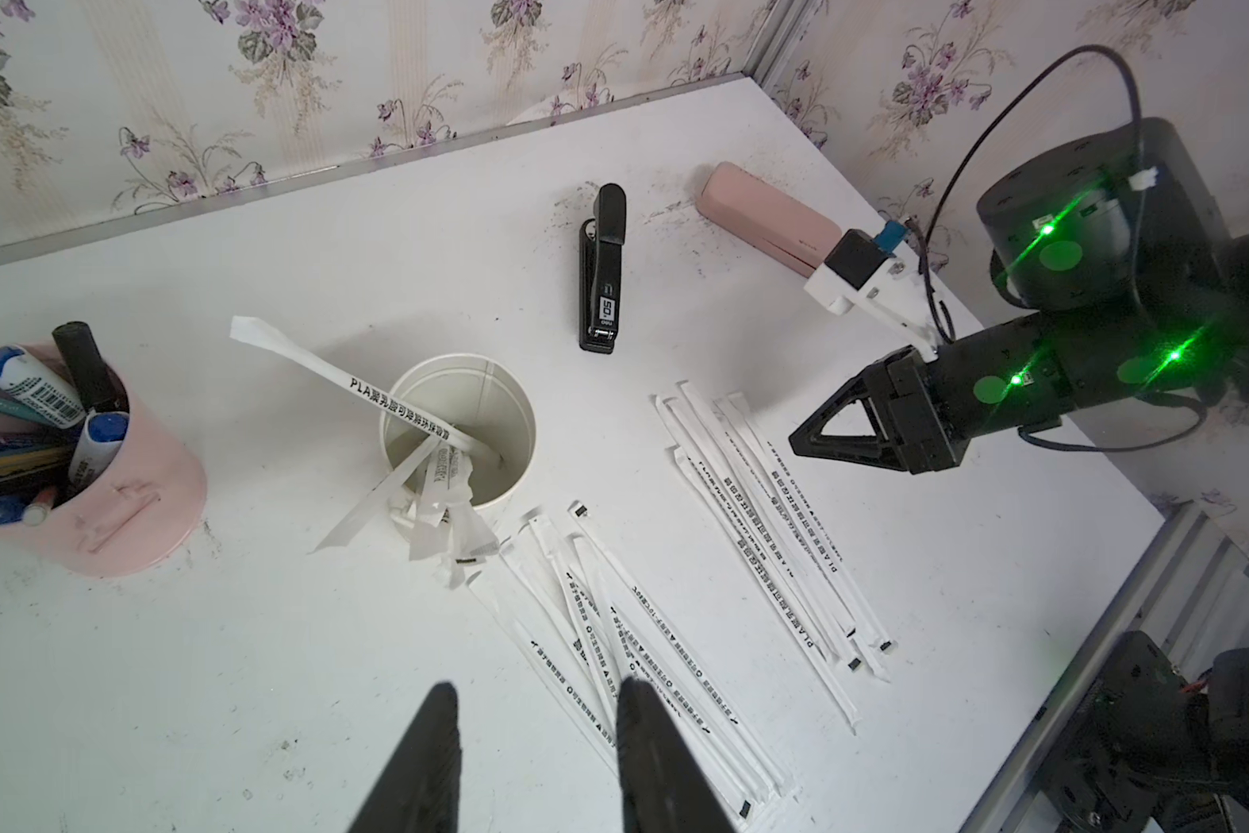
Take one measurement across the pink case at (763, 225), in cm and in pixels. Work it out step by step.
Physical span ≈ 7.0 cm
Endpoints: (752, 245), (783, 193)
Apparent span = √((783 − 752)² + (245 − 193)²) = 61 px
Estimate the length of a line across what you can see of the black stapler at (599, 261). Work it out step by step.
Physical span ≈ 15.1 cm
Endpoints: (594, 351), (605, 184)
Apparent span = √((605 − 594)² + (351 − 184)²) = 167 px
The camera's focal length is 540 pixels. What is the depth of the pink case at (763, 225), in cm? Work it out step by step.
Distance from the camera = focal length × physical span ÷ apparent span = 540 × 7.0 ÷ 61 = 62.0 cm
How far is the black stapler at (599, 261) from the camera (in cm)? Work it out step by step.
Distance from the camera = focal length × physical span ÷ apparent span = 540 × 15.1 ÷ 167 = 48.8 cm
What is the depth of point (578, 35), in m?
0.603
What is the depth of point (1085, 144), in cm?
26.7
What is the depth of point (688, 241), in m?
0.592
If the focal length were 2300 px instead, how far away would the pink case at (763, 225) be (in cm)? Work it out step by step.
Distance from the camera = focal length × physical span ÷ apparent span = 2300 × 7.0 ÷ 61 = 263.9 cm
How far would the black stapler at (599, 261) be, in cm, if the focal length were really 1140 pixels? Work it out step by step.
Distance from the camera = focal length × physical span ÷ apparent span = 1140 × 15.1 ÷ 167 = 103.1 cm
